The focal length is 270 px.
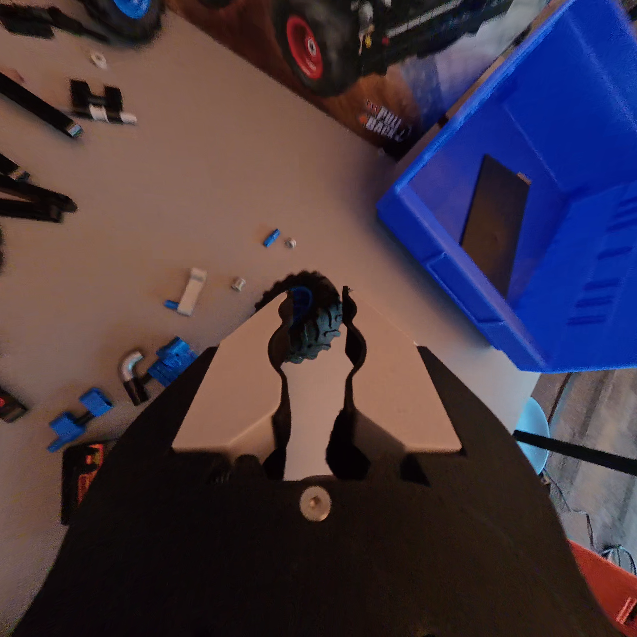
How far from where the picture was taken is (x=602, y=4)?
9.63 inches

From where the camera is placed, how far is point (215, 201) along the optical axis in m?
0.196

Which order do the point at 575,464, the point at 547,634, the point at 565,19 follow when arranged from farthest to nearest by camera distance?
1. the point at 575,464
2. the point at 565,19
3. the point at 547,634

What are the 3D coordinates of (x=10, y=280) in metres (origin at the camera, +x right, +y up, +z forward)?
(-0.173, 0.021, 0.150)

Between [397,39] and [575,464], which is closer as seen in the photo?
[397,39]

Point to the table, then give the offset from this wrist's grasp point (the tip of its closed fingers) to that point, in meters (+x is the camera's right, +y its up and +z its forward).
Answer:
[206, 172], offset (-0.083, 0.092, 0.044)

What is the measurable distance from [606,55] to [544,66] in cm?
4.9

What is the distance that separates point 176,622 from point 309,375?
168 millimetres

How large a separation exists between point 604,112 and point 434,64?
0.260 metres

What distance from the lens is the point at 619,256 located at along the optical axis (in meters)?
0.252

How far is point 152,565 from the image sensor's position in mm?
42

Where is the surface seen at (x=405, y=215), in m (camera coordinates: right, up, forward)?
(0.065, 0.078, 0.201)

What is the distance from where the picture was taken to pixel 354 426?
76mm

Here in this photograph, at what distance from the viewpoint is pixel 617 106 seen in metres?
0.282

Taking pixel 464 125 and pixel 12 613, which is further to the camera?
pixel 464 125

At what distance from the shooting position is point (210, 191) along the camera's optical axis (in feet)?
0.641

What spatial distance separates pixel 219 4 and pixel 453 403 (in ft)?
0.949

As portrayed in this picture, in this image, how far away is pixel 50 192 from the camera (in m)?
0.155
